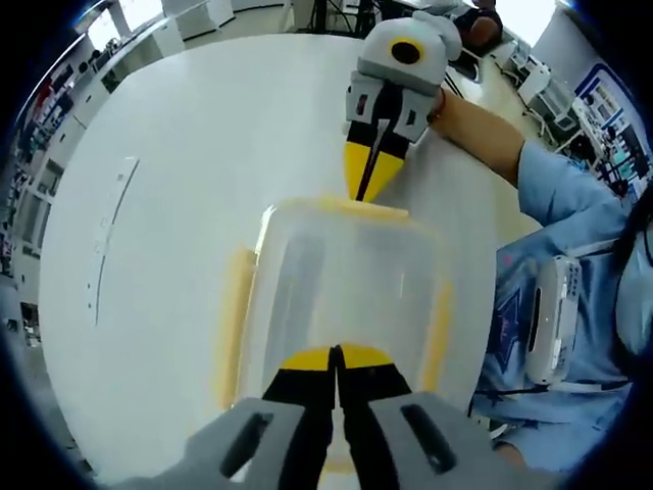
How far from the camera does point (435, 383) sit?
0.601 ft

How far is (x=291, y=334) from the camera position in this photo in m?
0.194

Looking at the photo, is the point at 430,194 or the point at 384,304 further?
the point at 430,194

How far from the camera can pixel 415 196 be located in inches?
9.27

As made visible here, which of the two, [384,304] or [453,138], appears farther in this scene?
[453,138]

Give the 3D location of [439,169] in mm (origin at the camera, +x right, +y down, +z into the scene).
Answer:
(143, -98, 248)

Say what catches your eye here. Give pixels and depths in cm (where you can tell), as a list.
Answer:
- storage box [342,291]: 20.6 cm
- yellow side latch [233,325]
- white worktop [184,163]: 23.6 cm

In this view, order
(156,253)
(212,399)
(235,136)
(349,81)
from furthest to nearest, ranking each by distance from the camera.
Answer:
(349,81), (235,136), (156,253), (212,399)

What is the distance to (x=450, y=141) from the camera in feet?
0.867

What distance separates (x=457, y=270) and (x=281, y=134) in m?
0.275

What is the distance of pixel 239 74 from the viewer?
0.956ft

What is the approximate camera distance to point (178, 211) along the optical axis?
21.9cm

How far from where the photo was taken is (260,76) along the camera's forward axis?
287 millimetres

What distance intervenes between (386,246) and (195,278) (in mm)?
210

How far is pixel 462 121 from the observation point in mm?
226

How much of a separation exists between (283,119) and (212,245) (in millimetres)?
190

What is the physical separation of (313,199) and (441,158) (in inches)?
7.32

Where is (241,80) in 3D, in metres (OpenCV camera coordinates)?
(-0.166, -0.301, 0.285)
